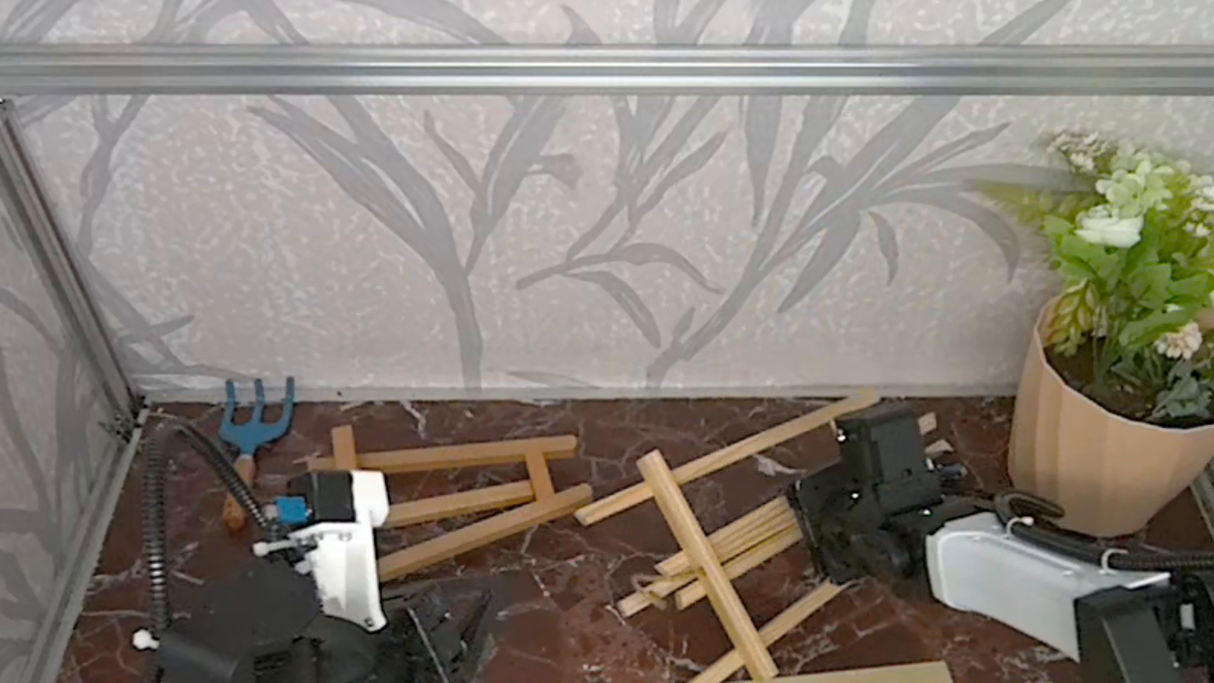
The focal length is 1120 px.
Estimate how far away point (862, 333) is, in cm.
121.9
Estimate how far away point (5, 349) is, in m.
1.052
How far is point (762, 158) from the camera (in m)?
1.052
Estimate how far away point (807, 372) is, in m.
1.264
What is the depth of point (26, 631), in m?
1.090
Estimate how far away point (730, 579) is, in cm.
98.8
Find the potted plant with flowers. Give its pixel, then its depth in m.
(1138, 372), 1.054 m
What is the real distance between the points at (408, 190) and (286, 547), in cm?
56.9
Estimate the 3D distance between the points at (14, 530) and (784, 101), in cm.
82.7
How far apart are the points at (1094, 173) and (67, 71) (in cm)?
88.4
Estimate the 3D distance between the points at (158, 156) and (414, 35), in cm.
27.6
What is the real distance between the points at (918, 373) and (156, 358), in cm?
84.2
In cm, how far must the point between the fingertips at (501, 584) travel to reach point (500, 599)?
1.6
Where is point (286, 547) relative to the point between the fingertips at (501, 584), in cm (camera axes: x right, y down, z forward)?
-10.6, -2.7, -9.7
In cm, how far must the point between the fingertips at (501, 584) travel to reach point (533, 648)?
34.6
